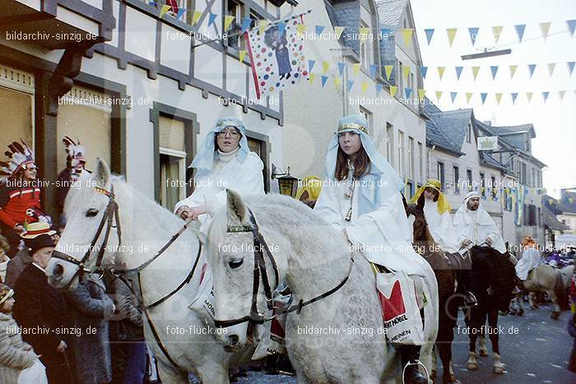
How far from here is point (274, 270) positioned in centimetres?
299

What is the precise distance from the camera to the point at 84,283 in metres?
5.09

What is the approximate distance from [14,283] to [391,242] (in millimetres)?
3365

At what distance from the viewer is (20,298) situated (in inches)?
187

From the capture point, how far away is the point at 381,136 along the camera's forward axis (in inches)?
773

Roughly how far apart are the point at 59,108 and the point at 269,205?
4547mm

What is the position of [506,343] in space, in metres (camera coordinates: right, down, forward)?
(3.92, 2.72, 9.62)

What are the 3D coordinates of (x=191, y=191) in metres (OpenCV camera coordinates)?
(-1.69, -0.01, 9.38)

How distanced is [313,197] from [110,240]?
20.0ft

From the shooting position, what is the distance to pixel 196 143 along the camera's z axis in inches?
377

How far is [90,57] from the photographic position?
6.95 m

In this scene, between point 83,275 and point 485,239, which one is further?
point 485,239

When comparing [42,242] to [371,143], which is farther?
[42,242]

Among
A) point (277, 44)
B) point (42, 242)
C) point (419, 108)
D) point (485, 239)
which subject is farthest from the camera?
point (419, 108)

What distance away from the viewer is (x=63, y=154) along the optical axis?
22.1ft

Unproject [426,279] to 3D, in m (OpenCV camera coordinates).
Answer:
(1.15, 0.72, 4.46)

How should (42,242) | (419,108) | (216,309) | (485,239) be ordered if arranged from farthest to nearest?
(419,108) → (485,239) → (42,242) → (216,309)

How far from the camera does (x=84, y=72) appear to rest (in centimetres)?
692

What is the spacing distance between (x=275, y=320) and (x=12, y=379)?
2.44 m

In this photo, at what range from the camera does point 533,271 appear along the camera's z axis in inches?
612

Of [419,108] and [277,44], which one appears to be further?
[419,108]

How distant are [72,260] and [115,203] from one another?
504 mm

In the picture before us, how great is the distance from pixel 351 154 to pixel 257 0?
357 inches
